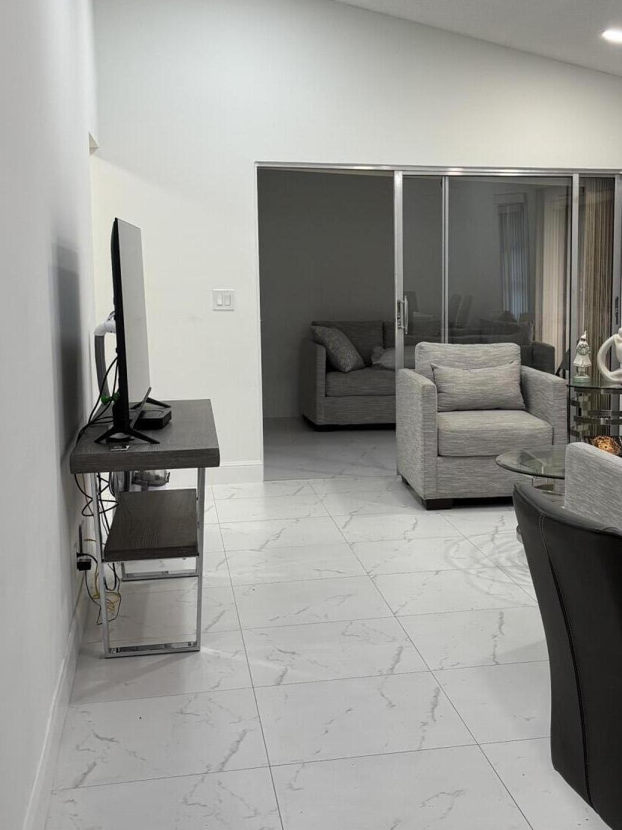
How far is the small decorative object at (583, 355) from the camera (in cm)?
703.3
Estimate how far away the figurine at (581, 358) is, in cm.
703.3
